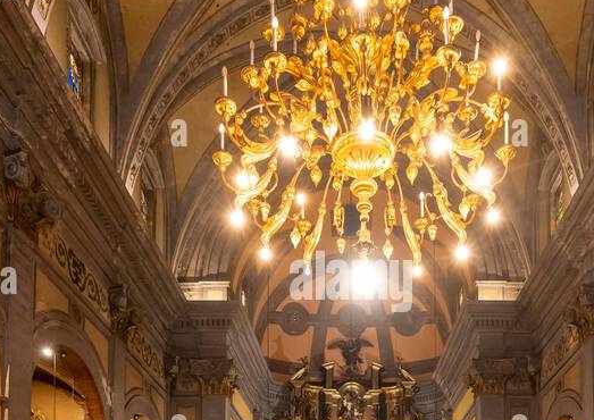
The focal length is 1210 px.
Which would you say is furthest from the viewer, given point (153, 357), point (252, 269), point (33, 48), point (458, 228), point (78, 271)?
point (252, 269)

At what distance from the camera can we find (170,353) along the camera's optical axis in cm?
2584

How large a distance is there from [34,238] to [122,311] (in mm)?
5017

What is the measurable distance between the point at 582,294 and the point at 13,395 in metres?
9.44

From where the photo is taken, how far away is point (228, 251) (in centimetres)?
2708

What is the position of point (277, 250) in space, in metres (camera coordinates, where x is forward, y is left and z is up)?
(30.95, 0.49, -1.04)

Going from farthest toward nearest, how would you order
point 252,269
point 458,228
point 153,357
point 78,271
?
point 252,269 → point 153,357 → point 78,271 → point 458,228

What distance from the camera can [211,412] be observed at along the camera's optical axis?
2564cm

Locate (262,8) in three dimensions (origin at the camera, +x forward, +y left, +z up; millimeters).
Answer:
(20653, 556, 3333)

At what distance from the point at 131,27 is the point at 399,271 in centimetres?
1607

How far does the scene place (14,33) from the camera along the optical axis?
13485 mm

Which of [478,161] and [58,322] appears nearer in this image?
[478,161]

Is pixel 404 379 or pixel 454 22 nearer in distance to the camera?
pixel 454 22

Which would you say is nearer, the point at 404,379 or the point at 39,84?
the point at 39,84

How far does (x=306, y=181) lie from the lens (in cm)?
2625

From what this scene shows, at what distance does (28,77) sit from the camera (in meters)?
14.2

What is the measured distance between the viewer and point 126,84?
19.6 meters

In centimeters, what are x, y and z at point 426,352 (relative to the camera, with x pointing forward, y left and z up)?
(3679, -398, -437)

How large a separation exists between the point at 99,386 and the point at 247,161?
8519mm

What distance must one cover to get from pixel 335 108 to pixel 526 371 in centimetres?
1559

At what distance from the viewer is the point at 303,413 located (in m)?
35.3

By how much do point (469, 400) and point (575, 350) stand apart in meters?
7.84

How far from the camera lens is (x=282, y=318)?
36724 mm
